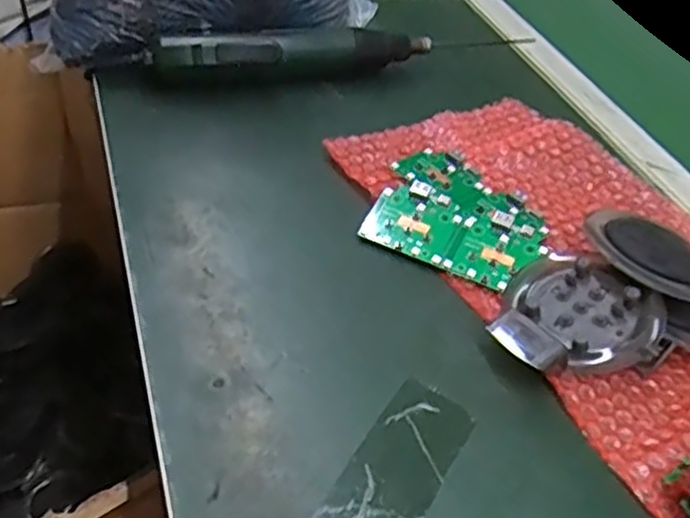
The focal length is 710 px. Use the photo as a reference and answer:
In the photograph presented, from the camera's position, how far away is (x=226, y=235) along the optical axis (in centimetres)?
46.1

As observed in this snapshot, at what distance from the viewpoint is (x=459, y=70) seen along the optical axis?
640 millimetres

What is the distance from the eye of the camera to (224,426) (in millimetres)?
360

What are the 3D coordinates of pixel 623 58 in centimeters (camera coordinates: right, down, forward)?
(51.0, -36.8, 129.7)

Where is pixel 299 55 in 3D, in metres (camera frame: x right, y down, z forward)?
(-0.037, -0.168, 0.586)

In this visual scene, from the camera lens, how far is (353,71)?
605 mm

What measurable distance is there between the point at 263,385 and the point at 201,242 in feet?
0.39

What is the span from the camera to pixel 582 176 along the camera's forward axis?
0.54 meters

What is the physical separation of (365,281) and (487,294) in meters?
0.08

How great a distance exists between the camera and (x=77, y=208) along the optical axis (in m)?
0.96

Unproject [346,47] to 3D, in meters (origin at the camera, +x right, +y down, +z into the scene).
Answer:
(0.001, -0.181, 0.605)

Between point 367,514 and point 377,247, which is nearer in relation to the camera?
point 367,514

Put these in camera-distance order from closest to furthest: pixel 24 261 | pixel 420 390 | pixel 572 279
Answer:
pixel 420 390 → pixel 572 279 → pixel 24 261

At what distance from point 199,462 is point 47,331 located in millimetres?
684

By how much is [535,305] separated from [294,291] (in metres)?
0.14

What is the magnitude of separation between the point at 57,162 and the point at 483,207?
2.133 ft

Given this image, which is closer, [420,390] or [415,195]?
[420,390]

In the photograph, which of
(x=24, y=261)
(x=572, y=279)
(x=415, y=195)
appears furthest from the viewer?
(x=24, y=261)

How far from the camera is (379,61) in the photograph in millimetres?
617

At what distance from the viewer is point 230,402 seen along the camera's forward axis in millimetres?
371

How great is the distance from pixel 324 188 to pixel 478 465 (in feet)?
0.77

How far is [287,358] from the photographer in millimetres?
397
